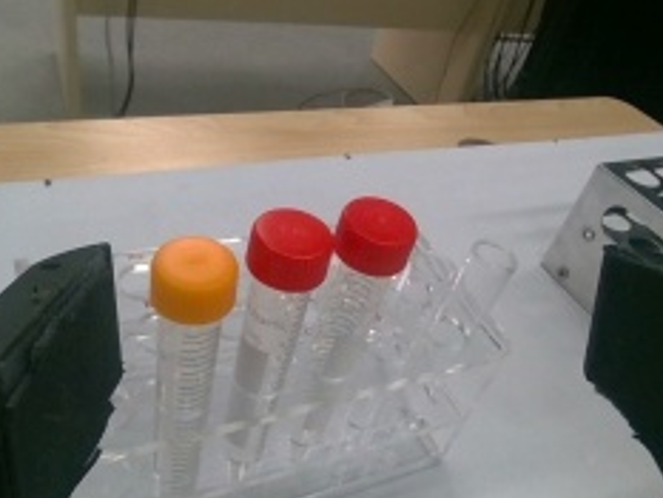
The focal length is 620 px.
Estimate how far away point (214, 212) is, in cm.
36.5
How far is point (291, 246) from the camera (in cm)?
14.9
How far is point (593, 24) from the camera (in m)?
1.403
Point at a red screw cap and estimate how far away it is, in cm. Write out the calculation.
Position in the image: (288, 257)
Endpoints: (251, 241), (329, 260)
Span in the image = √((329 - 251)² + (260 - 241)²) = 80 px
Actual span ≈ 1.9 cm
Depth = focal length · actual span / span in the image = 620 · 1.9 / 80 = 14.7 cm
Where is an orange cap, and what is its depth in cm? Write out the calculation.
Position in the image: (194, 268)
Endpoints: (152, 280), (237, 280)
Span in the image = 237 - 152 = 85 px
Actual span ≈ 2.0 cm
Depth = focal length · actual span / span in the image = 620 · 2.0 / 85 = 14.6 cm
